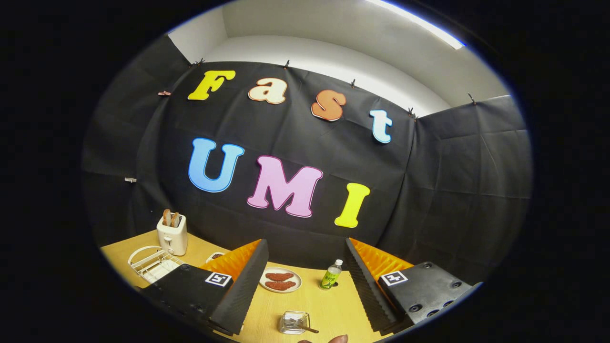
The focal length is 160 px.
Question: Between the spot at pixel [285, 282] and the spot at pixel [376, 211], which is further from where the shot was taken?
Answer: spot at pixel [376, 211]

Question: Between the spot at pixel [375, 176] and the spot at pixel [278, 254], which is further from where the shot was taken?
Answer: spot at pixel [375, 176]

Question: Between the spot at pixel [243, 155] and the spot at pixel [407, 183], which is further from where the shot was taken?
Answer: spot at pixel [407, 183]

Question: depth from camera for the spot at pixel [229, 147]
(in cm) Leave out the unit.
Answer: 74.9

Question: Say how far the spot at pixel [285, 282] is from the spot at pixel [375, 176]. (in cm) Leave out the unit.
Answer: 83.2

